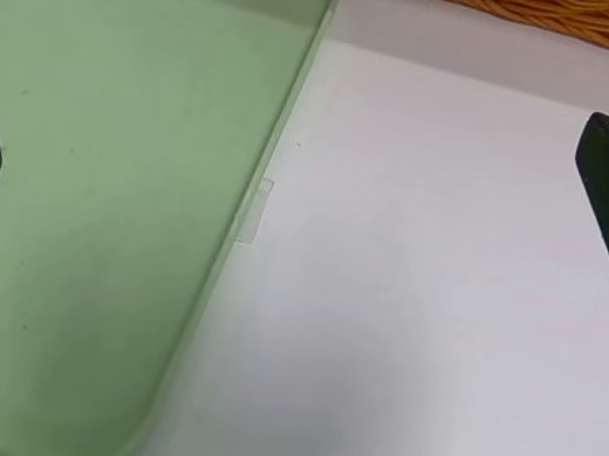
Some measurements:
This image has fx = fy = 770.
Query: Let me know the depth of the spot at (541, 18). Reply in plain English.
Result: Its depth is about 0.357 m.
Query: The spot at (355, 38) is how far from the camera? Reply in plain English.
Result: I'd estimate 0.359 m.
Query: Tell me whether the spot at (193, 207) is closer to the camera than the spot at (168, 13). Yes or no?
Result: yes
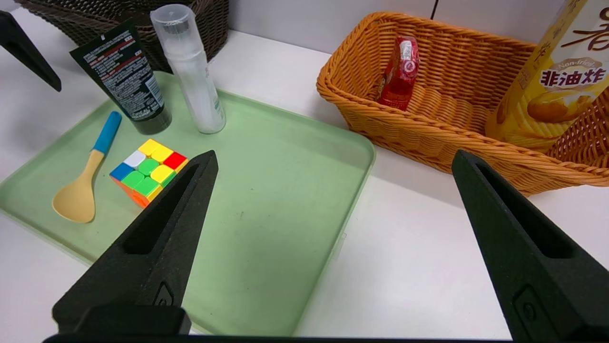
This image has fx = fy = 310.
Query: Let me know the depth of the spot at (122, 114). Reply in plain English.
Result: Its depth is about 0.443 m.
Query: The spot at (498, 274) is how far from the camera? Reply in plain English.
Result: I'd estimate 0.093 m.
Query: Tell me whether the spot at (27, 311) is closer to the camera than the spot at (560, 206). Yes or no?
Result: yes
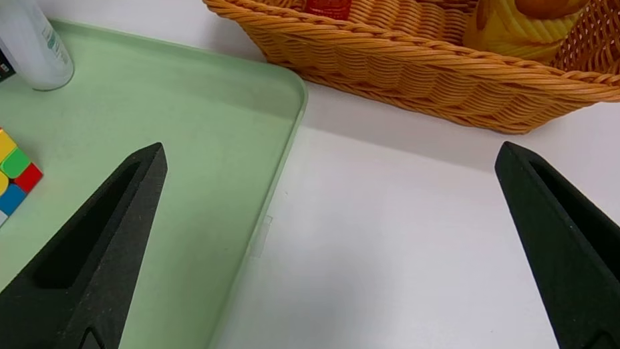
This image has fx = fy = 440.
Query: Let me know the depth of the spot at (132, 251). Reply in plain English.
Result: Its depth is about 0.099 m.
Query: The spot at (198, 321) is how far from the camera? Reply in plain English.
Result: I'd estimate 0.259 m.
Query: Tell me whether the spot at (185, 136) is closer to the camera than the spot at (532, 222). Yes or no?
Result: no
